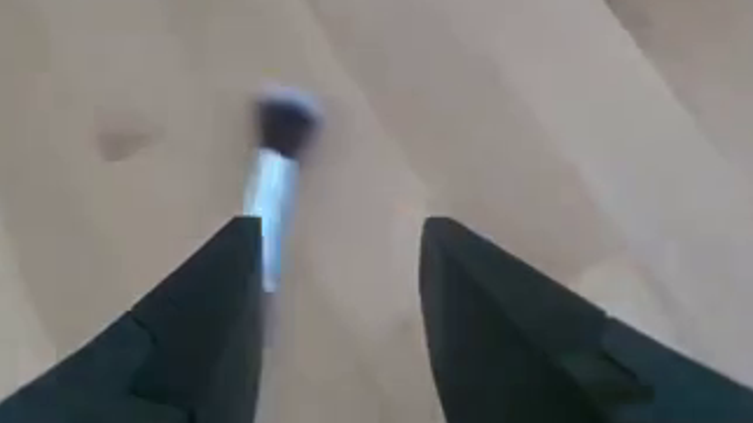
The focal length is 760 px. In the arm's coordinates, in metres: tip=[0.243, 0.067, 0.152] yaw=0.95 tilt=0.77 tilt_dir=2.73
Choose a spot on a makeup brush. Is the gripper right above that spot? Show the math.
Makeup brush: pixel (288, 113)
Spot straight below the gripper: (404, 370)
Gap right in the image ≈ -0.037 m
Gap up in the image ≈ 0.094 m
Image right, in the arm's axes = (cos(yaw), sin(yaw)) = (cos(0.95), sin(0.95)) = (0.582, 0.813)
Image up, in the arm's axes = (-sin(yaw), cos(yaw)) = (-0.813, 0.582)
Move = gap right · image right + gap up · image up = -0.037 · (0.582, 0.813) + 0.094 · (-0.813, 0.582) = (-0.098, 0.025) m
Target = tip + move = (0.243, 0.067) + (-0.098, 0.025) = (0.145, 0.092) m
Length of the move = √((-0.098)² + 0.025²) = 0.101 m
Lined up (within 0.02 m)? 0.101 ≥ 0.02, so no
